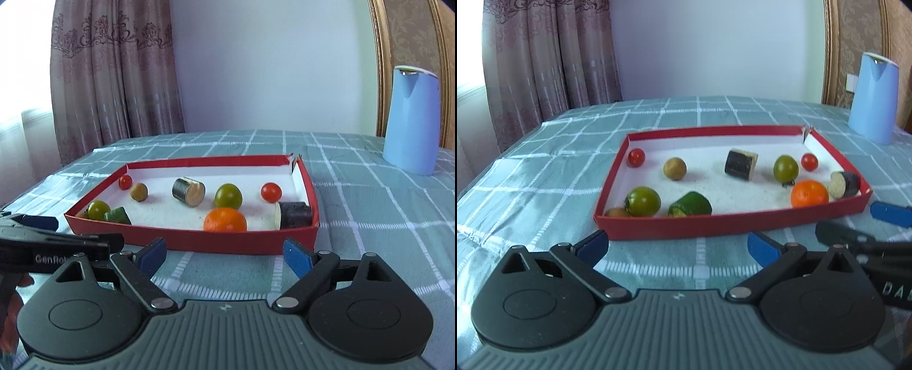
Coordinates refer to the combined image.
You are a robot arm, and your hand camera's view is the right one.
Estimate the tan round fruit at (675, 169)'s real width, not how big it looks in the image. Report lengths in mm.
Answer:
~30 mm.
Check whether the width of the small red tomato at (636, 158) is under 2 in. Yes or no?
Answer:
Yes.
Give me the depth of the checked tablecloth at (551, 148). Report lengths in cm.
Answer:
~40.3 cm.
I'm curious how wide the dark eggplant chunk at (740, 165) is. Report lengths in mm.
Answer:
~38 mm.
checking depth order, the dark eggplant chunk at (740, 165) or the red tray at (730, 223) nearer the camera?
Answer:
The red tray.
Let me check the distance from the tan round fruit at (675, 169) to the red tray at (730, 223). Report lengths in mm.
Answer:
~109 mm.
